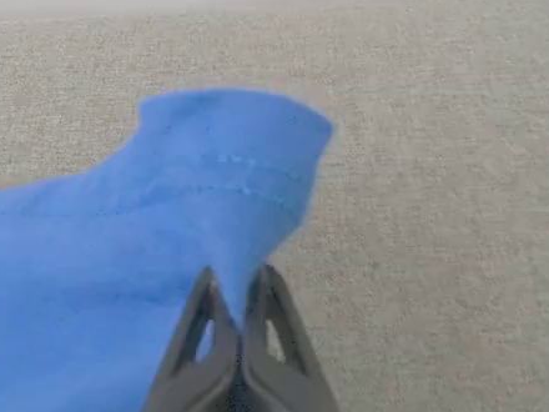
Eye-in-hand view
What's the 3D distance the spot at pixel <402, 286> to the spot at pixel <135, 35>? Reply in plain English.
Between the spot at pixel <402, 286> and the spot at pixel <135, 35>, the distance is 19.4 cm.

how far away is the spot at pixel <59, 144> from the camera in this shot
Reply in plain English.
As far as I can tell, the spot at pixel <59, 144> is 28.1 cm from the camera.

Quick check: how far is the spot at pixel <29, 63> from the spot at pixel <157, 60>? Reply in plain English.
The real-world distance between the spot at pixel <29, 63> and the spot at pixel <157, 60> is approximately 6.8 cm.

